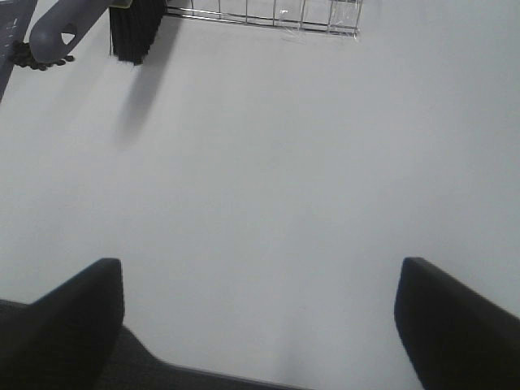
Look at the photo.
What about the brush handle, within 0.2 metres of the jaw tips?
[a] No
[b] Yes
a
